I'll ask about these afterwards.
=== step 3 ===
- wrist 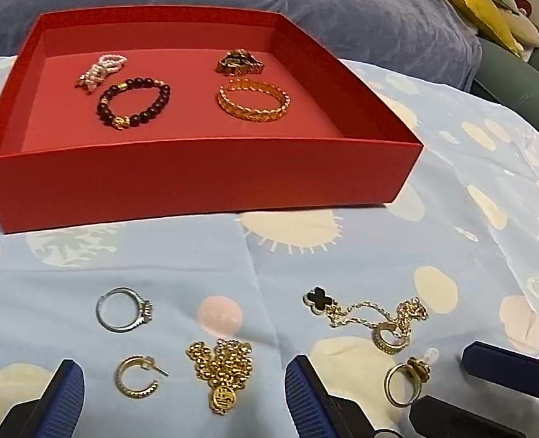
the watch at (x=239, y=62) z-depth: 33.6 centimetres.
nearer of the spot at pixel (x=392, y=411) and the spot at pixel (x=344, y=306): The spot at pixel (x=392, y=411).
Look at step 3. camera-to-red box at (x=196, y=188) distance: 18.9 centimetres.
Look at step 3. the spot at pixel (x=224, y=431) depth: 13.0 centimetres.
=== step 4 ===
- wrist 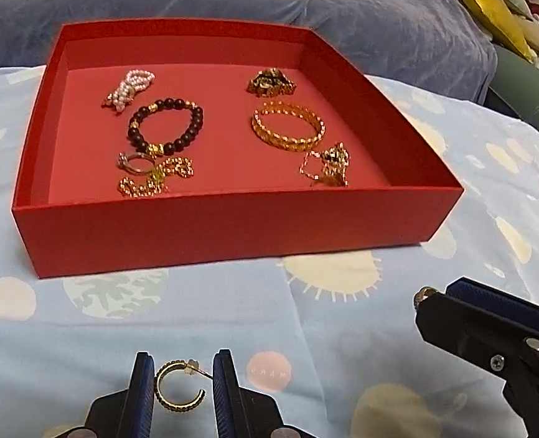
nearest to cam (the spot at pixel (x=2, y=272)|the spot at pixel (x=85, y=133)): The spot at pixel (x=2, y=272).
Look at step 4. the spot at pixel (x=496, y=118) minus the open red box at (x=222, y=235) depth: 33.0 centimetres.
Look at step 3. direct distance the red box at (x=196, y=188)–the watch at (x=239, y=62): 19.6 centimetres.
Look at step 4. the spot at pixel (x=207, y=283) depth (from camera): 18.5 centimetres.
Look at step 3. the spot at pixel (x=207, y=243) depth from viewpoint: 19.2 centimetres.
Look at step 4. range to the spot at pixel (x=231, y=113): 29.8 centimetres.
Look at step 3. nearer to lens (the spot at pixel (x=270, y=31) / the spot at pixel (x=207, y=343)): The spot at pixel (x=207, y=343).
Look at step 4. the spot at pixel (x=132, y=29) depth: 30.3 centimetres.
